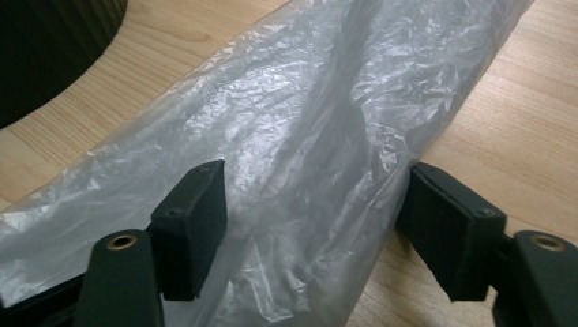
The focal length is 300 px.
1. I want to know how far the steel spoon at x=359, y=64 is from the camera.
No steel spoon in this image
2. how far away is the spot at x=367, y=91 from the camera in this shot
0.100m
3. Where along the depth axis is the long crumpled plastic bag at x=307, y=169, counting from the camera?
0.092m
